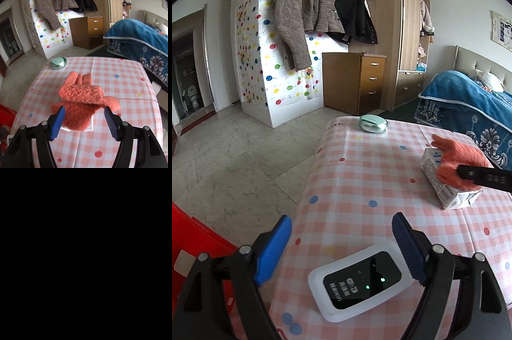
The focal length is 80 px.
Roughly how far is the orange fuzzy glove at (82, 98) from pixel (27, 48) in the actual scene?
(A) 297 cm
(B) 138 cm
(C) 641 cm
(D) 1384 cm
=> A
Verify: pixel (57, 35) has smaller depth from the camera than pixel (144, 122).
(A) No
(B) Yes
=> A
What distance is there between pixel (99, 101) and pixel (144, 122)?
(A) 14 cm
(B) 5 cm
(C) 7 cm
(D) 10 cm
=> A
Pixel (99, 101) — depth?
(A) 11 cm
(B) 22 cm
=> A
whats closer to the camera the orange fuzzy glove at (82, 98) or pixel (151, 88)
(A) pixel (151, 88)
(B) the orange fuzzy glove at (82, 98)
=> B
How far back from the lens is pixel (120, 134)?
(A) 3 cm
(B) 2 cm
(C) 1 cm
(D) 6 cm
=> D
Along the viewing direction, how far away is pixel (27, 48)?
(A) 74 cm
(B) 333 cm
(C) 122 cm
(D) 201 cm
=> D
